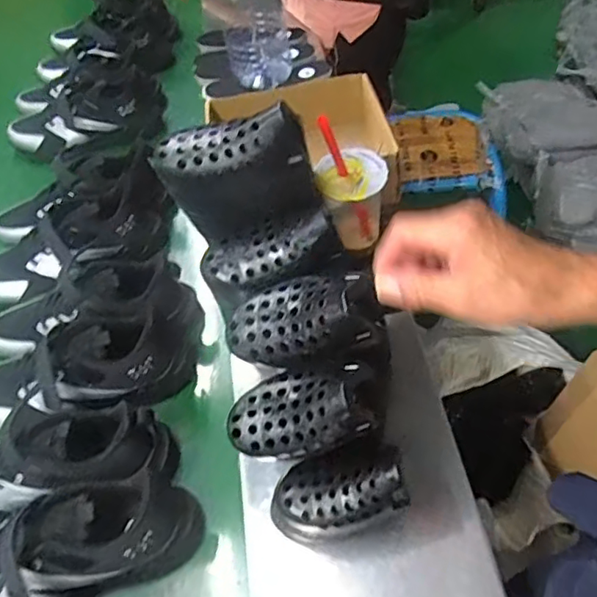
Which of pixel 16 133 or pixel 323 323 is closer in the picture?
pixel 323 323

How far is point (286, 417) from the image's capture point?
51.8 cm

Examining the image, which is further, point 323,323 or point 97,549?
point 97,549

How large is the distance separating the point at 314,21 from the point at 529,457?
0.954 m

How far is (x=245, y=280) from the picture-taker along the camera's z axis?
603mm

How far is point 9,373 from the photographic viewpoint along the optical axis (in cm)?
73.9

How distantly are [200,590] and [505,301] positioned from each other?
0.481m

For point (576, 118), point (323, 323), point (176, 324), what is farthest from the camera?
point (576, 118)

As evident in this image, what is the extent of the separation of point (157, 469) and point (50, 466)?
10.8 centimetres

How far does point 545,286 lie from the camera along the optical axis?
358mm

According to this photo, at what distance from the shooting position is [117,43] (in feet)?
3.701

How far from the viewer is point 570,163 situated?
149.7 cm

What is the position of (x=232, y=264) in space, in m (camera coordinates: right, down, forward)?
(-0.067, -0.036, 0.606)

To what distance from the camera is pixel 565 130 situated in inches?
61.45

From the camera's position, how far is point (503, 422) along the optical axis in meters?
1.173

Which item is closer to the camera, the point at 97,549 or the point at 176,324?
the point at 97,549

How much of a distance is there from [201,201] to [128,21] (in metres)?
0.696

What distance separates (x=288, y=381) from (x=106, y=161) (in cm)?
52.9

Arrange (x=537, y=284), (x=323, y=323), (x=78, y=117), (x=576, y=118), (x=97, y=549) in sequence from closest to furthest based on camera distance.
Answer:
(x=537, y=284)
(x=323, y=323)
(x=97, y=549)
(x=78, y=117)
(x=576, y=118)

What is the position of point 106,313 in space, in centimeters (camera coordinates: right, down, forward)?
(-22.9, 1.6, 72.9)

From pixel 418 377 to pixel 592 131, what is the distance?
124.0cm

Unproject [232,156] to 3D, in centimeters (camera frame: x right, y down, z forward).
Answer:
(-6.5, -14.3, 57.8)

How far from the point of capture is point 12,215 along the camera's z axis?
90.7cm
